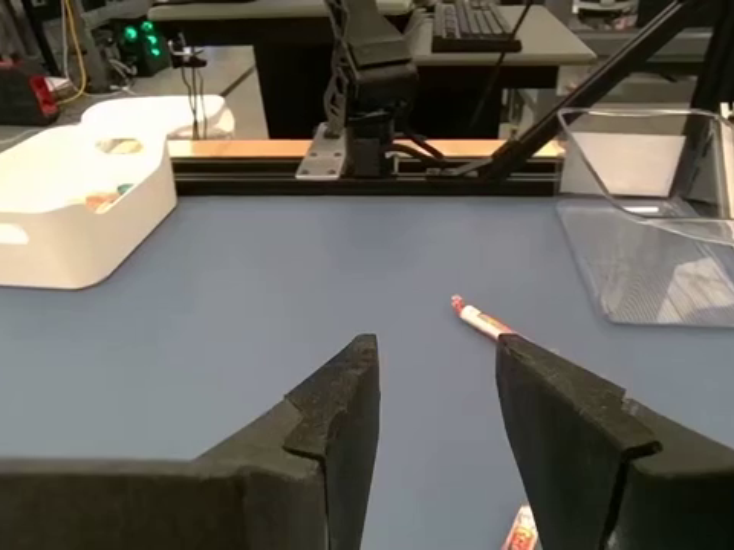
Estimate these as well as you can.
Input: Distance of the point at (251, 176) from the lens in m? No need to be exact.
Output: 0.59 m
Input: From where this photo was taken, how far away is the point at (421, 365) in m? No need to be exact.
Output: 0.35 m
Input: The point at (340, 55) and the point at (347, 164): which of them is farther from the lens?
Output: the point at (347, 164)
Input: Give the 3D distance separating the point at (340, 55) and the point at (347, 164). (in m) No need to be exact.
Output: 0.12 m
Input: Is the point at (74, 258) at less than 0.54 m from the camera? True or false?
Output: true
